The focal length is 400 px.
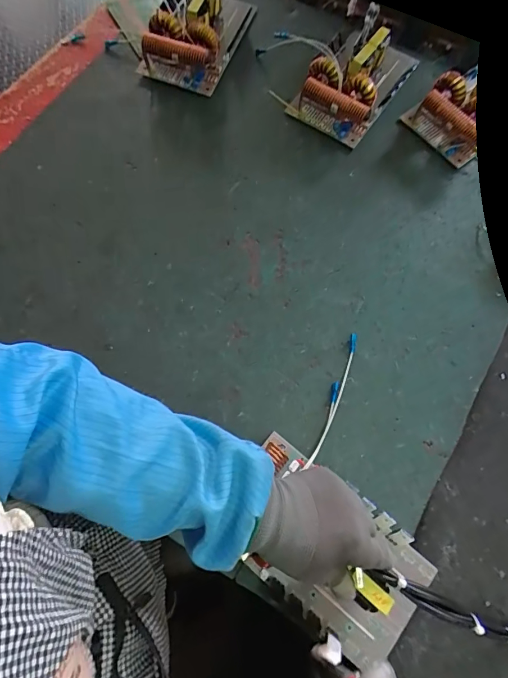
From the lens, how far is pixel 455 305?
536 millimetres

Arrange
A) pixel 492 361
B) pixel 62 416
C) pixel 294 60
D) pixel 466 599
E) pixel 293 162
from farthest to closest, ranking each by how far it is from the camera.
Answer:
pixel 294 60 > pixel 293 162 > pixel 492 361 > pixel 466 599 > pixel 62 416

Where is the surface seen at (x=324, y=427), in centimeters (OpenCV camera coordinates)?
(8.2, 10.3, 46.7)

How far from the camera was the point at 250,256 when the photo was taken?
0.534 meters

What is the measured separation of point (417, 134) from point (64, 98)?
20.94 inches

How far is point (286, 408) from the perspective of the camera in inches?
18.55

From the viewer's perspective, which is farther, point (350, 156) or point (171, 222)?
point (350, 156)

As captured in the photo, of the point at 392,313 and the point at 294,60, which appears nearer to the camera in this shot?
the point at 392,313

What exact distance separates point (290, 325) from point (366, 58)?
45.4cm

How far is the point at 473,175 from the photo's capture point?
0.617m

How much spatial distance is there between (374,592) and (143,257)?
44.9 cm

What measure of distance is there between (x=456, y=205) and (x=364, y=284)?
0.688 feet

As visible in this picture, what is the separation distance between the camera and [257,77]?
2.054ft

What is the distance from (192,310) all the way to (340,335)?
0.189 m

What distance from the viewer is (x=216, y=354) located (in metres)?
0.488

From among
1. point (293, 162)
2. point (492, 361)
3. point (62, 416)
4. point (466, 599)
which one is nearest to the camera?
point (62, 416)

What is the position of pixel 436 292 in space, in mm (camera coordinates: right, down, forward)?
(247, -63, 541)

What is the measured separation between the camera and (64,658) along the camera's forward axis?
0.631 ft

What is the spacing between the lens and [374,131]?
2.061ft

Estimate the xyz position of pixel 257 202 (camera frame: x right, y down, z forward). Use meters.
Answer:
(0.005, -0.192, 0.562)

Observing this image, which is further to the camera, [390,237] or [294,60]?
[294,60]

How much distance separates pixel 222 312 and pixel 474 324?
0.334 m

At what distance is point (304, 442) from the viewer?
45.9 centimetres
